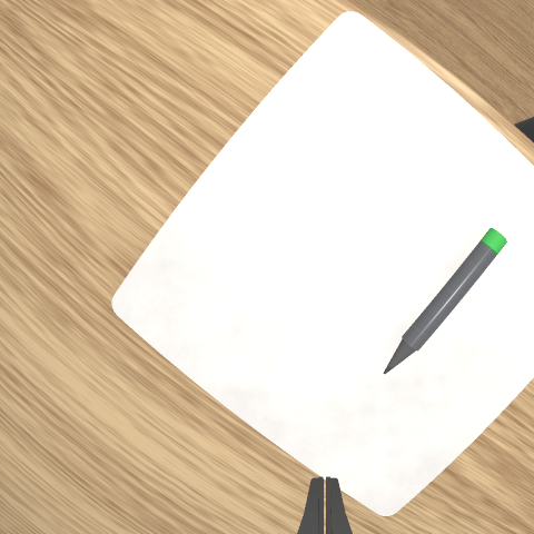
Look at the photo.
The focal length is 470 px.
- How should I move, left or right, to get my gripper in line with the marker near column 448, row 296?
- right
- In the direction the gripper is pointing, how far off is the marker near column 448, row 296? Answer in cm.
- 22.7 cm
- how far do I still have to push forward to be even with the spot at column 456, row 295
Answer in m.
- 0.226 m
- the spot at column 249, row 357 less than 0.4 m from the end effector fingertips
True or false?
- true
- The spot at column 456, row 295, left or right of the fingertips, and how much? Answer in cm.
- right 10.1 cm
